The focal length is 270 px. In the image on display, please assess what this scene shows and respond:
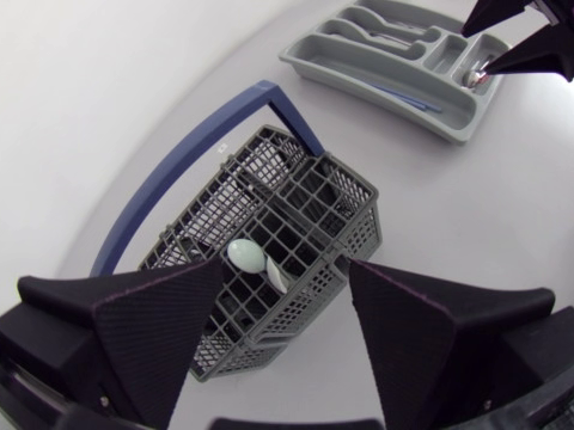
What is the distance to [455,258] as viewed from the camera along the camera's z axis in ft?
0.844

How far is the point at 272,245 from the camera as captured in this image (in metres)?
0.216

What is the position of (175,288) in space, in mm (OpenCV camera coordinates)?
(-32, 21, 71)

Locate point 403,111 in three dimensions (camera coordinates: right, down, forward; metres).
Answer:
(0.154, -0.135, 0.316)

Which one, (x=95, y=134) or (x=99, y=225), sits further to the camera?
(x=99, y=225)

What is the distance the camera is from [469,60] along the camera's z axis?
12.44 inches

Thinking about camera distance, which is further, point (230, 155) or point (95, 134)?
point (95, 134)

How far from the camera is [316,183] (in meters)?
0.232

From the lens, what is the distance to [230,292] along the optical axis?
0.210 m

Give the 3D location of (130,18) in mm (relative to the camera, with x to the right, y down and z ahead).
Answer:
(-356, -426, 409)

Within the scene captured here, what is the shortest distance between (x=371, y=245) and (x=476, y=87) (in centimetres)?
31.5

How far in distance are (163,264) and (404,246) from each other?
0.861ft

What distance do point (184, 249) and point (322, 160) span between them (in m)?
0.154

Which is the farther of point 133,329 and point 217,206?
point 217,206

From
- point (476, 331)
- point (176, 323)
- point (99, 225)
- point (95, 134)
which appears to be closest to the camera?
point (476, 331)

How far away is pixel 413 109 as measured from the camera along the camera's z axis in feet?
0.997

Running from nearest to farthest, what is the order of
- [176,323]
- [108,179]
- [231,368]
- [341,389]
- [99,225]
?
[176,323]
[231,368]
[341,389]
[99,225]
[108,179]

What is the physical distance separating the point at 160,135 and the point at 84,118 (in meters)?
0.203

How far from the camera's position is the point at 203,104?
56.2cm

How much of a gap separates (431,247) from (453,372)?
10.45 inches

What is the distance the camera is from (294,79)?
1.562 feet

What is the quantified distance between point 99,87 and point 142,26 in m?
0.171

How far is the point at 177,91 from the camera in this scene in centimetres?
60.8
